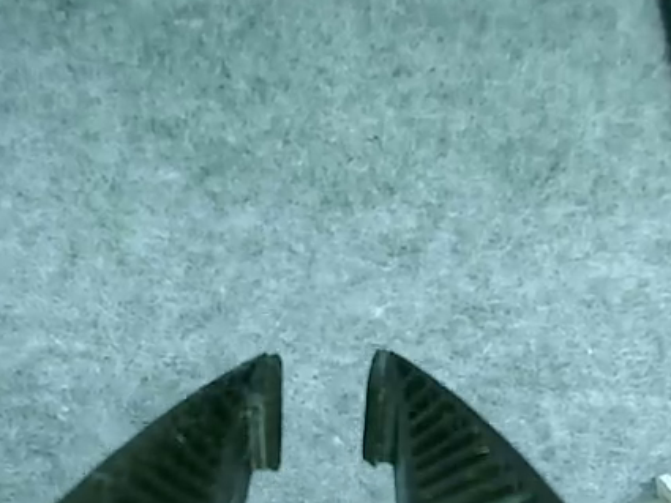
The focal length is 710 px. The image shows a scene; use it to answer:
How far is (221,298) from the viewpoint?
0.190 m

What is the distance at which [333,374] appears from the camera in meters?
0.196

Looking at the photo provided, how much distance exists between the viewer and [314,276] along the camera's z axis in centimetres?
18.9

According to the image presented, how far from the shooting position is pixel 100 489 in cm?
9.3

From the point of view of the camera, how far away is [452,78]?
179mm

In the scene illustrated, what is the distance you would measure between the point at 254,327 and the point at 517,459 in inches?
4.03

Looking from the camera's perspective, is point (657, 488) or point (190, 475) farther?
point (657, 488)

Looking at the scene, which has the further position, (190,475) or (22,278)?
(22,278)

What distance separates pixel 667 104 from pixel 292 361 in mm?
118

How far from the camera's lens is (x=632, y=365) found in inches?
7.74

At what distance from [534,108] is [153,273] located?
0.353ft

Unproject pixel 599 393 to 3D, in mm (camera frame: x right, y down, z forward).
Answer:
(73, 39, 198)

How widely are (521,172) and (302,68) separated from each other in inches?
2.45

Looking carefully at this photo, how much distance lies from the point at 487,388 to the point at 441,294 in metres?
0.030

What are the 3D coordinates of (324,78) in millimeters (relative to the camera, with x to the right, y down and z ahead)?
(-3, -44, 178)

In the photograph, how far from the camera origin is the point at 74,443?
19.9 cm

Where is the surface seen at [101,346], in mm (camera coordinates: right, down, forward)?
(-63, 26, 193)

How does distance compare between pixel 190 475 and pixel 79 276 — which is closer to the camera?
pixel 190 475

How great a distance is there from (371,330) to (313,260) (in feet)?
0.082

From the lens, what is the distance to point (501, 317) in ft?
0.632

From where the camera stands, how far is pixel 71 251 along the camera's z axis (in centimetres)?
18.7
